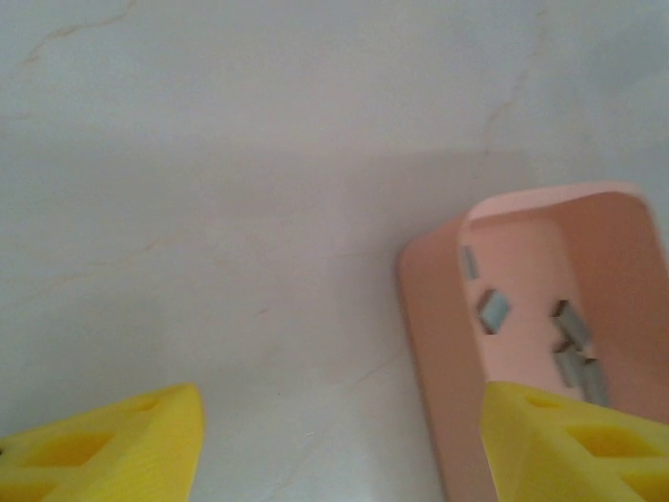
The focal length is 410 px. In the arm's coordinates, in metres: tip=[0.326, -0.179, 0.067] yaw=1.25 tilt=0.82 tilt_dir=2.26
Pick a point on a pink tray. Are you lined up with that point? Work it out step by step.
Pink tray: pixel (581, 245)
Spot straight below the gripper: (265, 384)
Error right in the image ~ 0.175 m
Error up in the image ~ 0.063 m
Image right, in the arm's axes = (cos(yaw), sin(yaw)) = (cos(1.25), sin(1.25)) = (0.315, 0.949)
Image up, in the arm's axes = (-sin(yaw), cos(yaw)) = (-0.949, 0.315)
Move = error right * image right + error up * image up = 0.175 * (0.315, 0.949) + 0.063 * (-0.949, 0.315) = (-0.005, 0.186) m
New position = tip + move = (0.326, -0.179) + (-0.005, 0.186) = (0.321, 0.007) m
Length of the move = sqrt((-0.005)**2 + 0.186**2) = 0.186 m
Lined up (within 0.02 m)? 0.186 >= 0.02, so no
